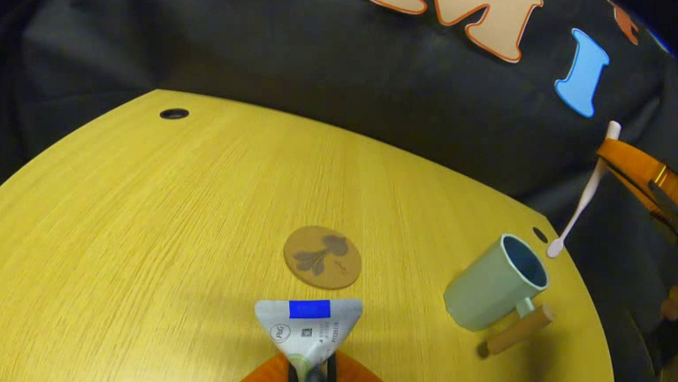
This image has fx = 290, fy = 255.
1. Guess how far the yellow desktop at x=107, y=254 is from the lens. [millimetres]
Roughly 173 mm.
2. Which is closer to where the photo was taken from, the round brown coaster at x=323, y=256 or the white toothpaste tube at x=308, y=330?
The white toothpaste tube.
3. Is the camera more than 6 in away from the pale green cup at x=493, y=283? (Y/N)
Y.
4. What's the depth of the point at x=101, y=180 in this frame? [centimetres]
Roughly 23.4 cm.
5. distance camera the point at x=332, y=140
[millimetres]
Roughly 503 mm.
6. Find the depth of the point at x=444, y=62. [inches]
Roughly 18.0 in.
